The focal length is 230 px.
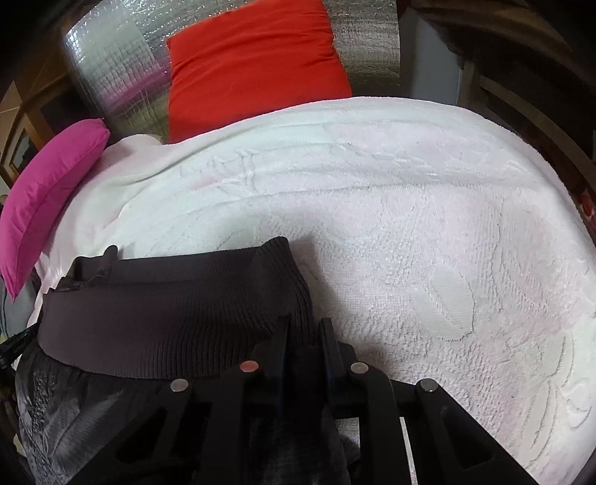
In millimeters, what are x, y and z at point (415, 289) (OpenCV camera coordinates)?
(68, 16, 125)

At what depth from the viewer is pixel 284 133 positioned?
0.248m

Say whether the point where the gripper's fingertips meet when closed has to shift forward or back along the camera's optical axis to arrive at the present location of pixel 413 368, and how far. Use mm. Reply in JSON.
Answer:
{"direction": "back", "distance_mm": 26}

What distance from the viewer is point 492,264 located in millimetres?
119

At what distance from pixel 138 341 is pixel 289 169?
0.646ft

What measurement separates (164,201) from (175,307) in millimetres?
156

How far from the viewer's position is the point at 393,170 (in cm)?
18.2

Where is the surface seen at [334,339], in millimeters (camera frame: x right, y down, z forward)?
(14, 33, 94)

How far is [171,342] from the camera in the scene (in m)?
0.129

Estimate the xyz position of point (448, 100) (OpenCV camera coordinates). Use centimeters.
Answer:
(41.8, -46.2, 42.6)

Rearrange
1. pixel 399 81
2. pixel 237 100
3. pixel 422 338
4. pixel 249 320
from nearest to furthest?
1. pixel 422 338
2. pixel 249 320
3. pixel 237 100
4. pixel 399 81

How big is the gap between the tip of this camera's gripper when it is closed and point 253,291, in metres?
0.040

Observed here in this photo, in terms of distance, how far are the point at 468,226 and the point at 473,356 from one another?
9.4 cm

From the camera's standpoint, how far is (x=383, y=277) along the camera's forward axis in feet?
0.437

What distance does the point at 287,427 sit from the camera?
0.080 m

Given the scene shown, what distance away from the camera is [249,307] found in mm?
138

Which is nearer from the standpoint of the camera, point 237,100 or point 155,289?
point 155,289

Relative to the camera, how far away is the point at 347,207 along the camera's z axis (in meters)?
0.166

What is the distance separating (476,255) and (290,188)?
0.519ft

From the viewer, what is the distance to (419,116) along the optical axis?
234 mm

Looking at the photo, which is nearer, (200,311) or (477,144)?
(200,311)

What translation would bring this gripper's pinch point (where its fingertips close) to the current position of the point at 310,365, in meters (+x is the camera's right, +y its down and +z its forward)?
(0.003, 0.010, -0.033)

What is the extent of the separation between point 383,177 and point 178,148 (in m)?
0.327

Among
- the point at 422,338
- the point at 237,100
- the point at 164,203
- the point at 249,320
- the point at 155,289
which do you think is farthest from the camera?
the point at 237,100

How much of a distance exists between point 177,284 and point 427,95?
2.356 feet

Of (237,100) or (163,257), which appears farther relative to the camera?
(237,100)

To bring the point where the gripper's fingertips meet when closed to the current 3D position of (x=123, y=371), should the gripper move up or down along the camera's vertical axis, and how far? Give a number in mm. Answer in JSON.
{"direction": "down", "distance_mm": 44}
